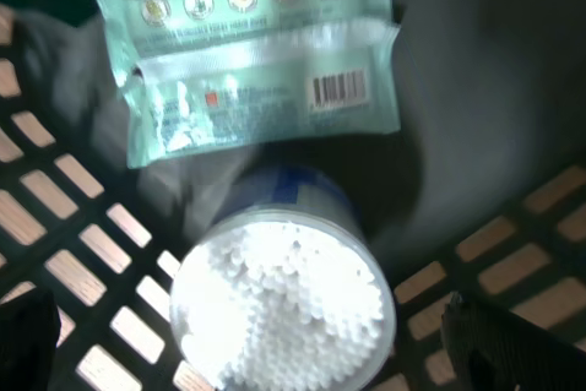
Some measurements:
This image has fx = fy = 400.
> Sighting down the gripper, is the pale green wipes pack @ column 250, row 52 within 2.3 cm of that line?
no
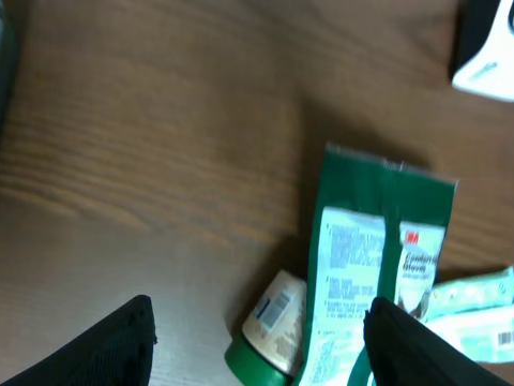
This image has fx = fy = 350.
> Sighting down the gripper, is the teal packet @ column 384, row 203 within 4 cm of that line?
no
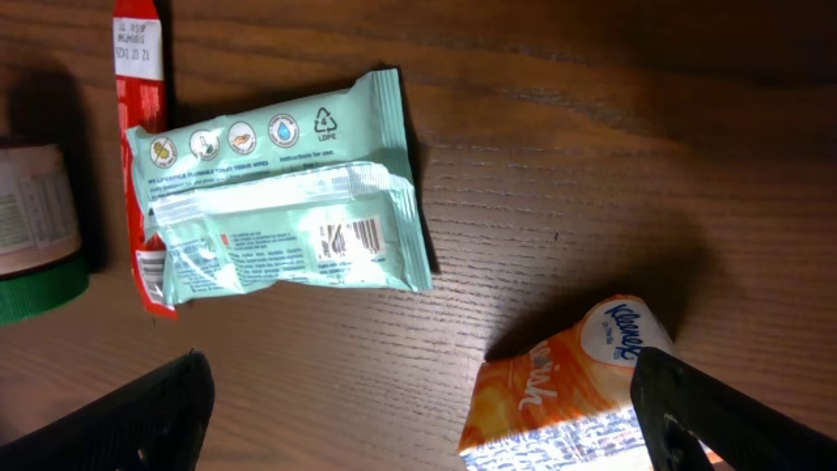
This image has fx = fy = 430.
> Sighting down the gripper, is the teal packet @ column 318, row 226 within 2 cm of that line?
no
